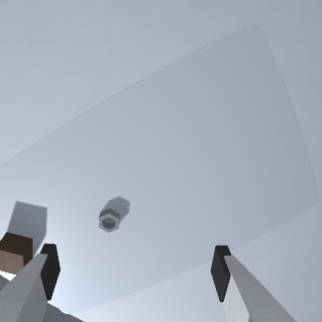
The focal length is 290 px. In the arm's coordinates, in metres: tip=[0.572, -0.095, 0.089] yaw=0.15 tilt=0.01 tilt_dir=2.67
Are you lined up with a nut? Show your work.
Nut: at (106, 225)
Spot straight below the gripper: (137, 172)
Gap right in the picture ≈ -0.029 m
Gap up in the picture ≈ -0.054 m
Picture right, in the arm's axes = (cos(yaw), sin(yaw)) = (cos(0.15), sin(0.15)) = (0.989, 0.149)
Picture up, in the arm's axes = (-sin(yaw), cos(yaw)) = (-0.149, 0.989)
Move = gap right * picture right + gap up * picture up = -0.029 * (0.989, 0.149) + (-0.054) * (-0.149, 0.989) = (-0.021, -0.058) m
Target = tip + move = (0.572, -0.095) + (-0.021, -0.058) = (0.551, -0.153) m
Length of the move = sqrt((-0.021)^2 + (-0.058)^2) = 0.062 m
Lined up (within 0.02 m)? 0.062 >= 0.02, so no
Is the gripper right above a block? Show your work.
Block: at (13, 253)
Spot straight below the gripper: (137, 172)
Gap right in the picture ≈ -0.123 m
Gap up in the picture ≈ -0.077 m
Picture right, in the arm's axes = (cos(yaw), sin(yaw)) = (cos(0.15), sin(0.15)) = (0.989, 0.149)
Picture up, in the arm's axes = (-sin(yaw), cos(yaw)) = (-0.149, 0.989)
Move = gap right * picture right + gap up * picture up = -0.123 * (0.989, 0.149) + (-0.077) * (-0.149, 0.989) = (-0.110, -0.094) m
Target = tip + move = (0.572, -0.095) + (-0.110, -0.094) = (0.462, -0.189) m
Length of the move = sqrt((-0.110)^2 + (-0.094)^2) = 0.145 m
Lined up (within 0.02 m)? 0.145 >= 0.02, so no
